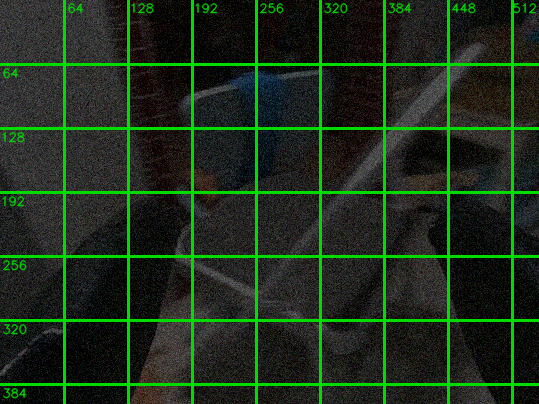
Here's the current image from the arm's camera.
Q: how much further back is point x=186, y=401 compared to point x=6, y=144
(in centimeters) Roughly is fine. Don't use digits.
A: Fifteen centimetres.
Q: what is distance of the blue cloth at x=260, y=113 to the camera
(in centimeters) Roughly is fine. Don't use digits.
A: Eighty-four centimetres.
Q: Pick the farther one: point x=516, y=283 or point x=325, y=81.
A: Point x=325, y=81.
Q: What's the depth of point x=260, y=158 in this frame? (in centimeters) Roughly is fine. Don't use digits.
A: Ninety centimetres.
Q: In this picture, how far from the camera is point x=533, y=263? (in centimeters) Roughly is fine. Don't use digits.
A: Seven centimetres.
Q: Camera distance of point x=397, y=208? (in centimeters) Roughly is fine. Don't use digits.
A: Eighty-five centimetres.
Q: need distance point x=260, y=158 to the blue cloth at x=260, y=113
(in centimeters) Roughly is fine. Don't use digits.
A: Eleven centimetres.
